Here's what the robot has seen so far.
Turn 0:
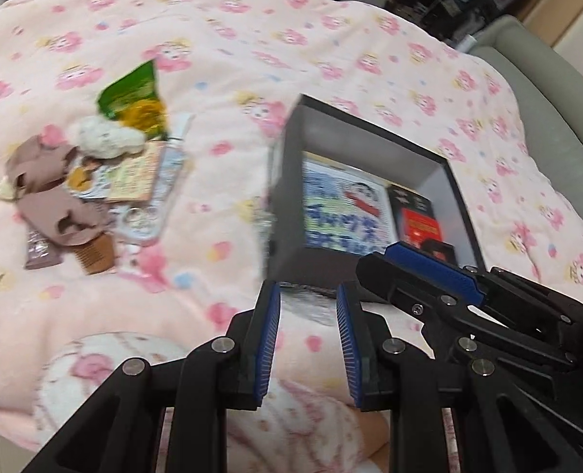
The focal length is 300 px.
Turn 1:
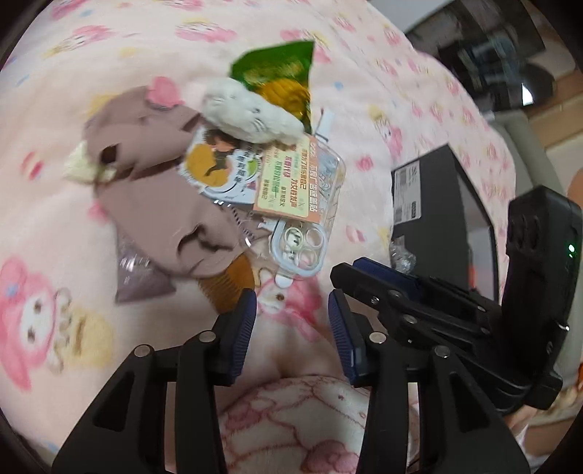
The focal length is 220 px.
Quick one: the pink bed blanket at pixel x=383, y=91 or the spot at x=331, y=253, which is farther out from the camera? pink bed blanket at pixel x=383, y=91
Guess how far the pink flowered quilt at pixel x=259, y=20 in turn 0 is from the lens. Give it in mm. 650
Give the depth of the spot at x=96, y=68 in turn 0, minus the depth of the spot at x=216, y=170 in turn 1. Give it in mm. 183
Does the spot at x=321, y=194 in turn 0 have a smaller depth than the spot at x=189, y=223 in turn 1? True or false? false
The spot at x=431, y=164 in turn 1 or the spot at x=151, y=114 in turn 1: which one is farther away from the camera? spot at x=431, y=164 in turn 1
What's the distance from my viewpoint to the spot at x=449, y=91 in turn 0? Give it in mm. 780
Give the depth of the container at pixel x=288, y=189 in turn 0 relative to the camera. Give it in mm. 324
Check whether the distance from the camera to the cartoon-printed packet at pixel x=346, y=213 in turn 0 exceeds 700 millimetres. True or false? false
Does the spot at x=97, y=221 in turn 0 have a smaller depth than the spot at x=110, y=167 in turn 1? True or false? false
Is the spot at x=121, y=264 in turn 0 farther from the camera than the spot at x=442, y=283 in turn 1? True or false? true
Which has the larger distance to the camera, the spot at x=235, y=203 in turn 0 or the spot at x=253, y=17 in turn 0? spot at x=253, y=17 in turn 0
